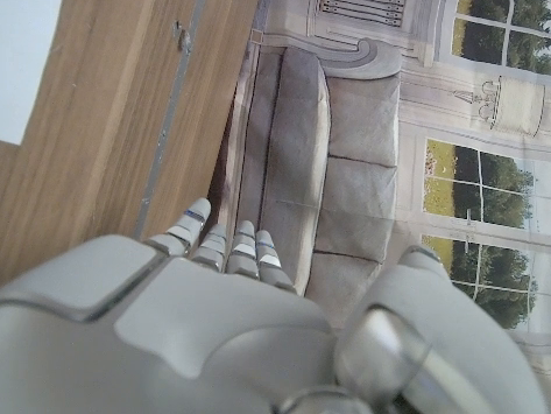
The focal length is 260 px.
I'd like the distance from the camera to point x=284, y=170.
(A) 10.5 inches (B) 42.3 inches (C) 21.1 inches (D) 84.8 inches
(C)
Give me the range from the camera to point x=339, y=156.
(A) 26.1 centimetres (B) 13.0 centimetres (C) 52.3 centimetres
(C)
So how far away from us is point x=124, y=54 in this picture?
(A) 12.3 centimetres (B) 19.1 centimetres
(B)
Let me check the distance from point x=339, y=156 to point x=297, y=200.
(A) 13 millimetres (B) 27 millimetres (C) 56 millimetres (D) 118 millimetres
(D)
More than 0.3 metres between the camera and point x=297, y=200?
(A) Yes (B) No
(A)
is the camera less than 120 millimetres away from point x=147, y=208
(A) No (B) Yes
(A)
